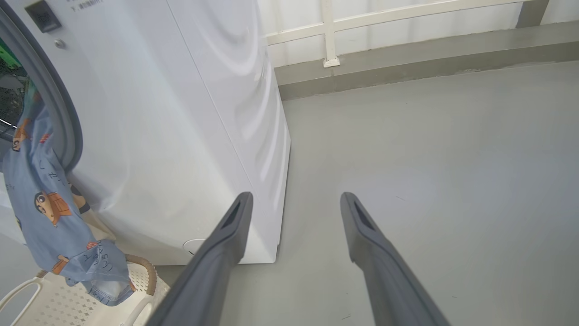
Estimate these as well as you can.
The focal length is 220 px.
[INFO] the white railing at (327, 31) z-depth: 839 mm.
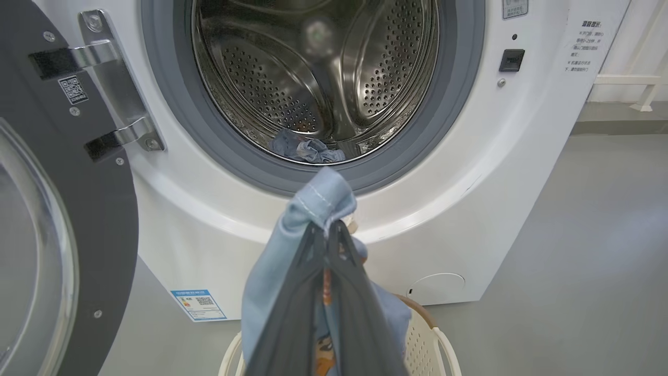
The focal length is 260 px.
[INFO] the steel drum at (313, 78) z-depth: 603 mm.
